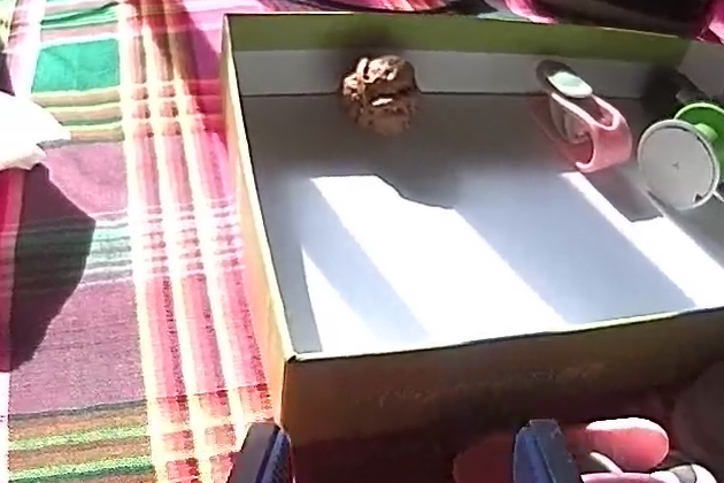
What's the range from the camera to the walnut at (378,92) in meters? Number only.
0.231
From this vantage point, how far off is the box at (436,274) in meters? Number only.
0.207
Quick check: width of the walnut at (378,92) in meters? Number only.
0.026
